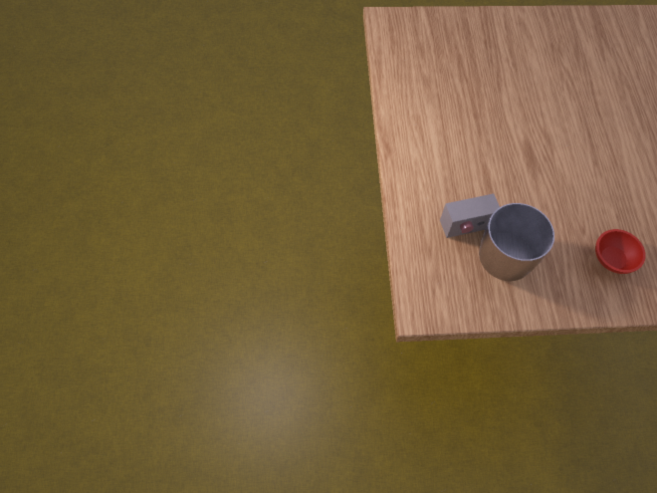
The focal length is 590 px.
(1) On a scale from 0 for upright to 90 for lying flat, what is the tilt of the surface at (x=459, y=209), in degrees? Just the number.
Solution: 90
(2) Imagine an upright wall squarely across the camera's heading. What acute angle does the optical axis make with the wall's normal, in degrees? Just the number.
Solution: 61
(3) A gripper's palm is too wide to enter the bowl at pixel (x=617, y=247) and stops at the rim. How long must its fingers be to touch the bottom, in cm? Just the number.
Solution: 2.8
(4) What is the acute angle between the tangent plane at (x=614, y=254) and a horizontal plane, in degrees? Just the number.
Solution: 0
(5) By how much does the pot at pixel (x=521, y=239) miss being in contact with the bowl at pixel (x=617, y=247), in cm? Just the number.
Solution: 10.2
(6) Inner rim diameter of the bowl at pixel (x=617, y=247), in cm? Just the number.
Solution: 8.0
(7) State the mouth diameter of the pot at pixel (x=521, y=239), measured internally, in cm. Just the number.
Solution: 10.9
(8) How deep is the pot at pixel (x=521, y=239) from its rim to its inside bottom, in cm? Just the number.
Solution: 8.9
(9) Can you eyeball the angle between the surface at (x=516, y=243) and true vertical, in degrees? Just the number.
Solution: 90
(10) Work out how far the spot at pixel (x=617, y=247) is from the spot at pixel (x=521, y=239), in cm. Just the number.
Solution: 18.2
